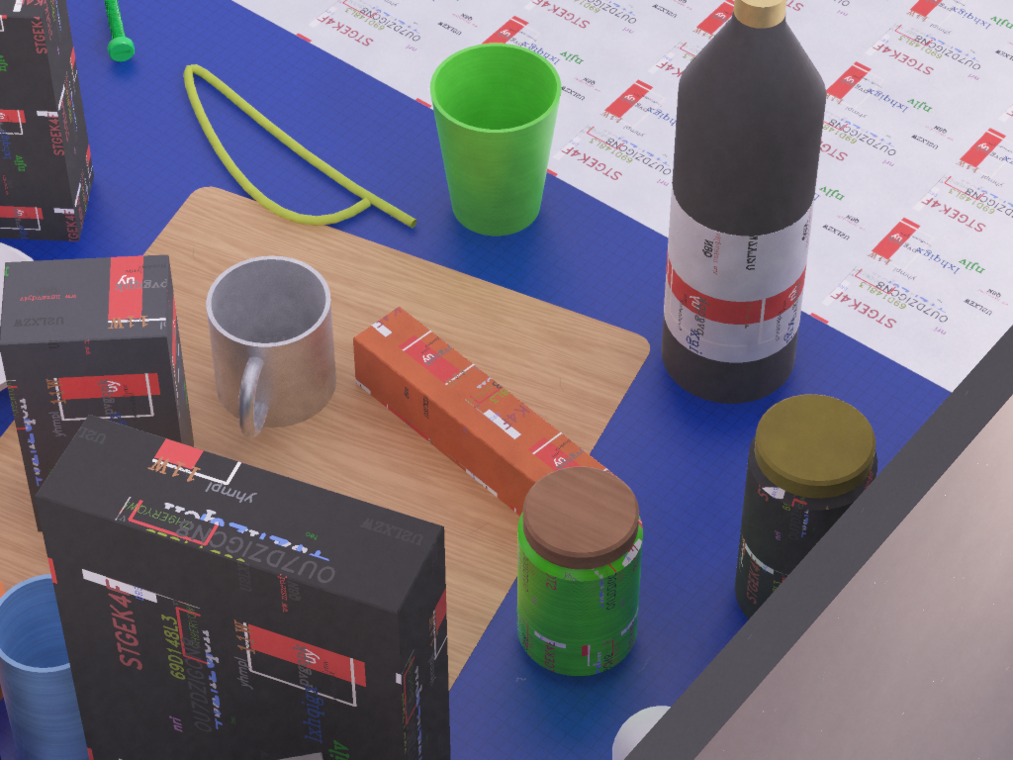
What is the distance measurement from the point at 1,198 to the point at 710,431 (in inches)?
19.77

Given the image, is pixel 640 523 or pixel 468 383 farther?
pixel 468 383

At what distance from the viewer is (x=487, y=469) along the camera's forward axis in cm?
169.4

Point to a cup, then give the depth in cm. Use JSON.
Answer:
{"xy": [496, 160], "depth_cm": 179.1}

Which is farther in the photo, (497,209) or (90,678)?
(497,209)

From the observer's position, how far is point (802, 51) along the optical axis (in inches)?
62.55

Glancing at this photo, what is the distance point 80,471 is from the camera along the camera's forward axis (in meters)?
1.360

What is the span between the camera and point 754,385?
5.732 feet

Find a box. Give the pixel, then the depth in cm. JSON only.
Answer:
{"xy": [90, 353], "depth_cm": 156.7}

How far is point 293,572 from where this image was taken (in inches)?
51.91

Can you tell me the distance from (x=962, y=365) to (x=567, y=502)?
4.725 feet

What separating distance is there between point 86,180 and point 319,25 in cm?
144.0

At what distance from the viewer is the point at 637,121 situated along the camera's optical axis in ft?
10.390

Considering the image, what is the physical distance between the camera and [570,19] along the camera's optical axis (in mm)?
3285

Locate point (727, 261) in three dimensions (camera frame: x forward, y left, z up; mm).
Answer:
(1660, -135, 72)

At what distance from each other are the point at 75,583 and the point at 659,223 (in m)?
1.730

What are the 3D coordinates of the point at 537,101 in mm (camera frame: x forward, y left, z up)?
(1836, -21, 188)

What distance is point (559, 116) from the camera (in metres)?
3.172

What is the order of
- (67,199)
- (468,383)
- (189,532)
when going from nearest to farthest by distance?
(189,532), (468,383), (67,199)
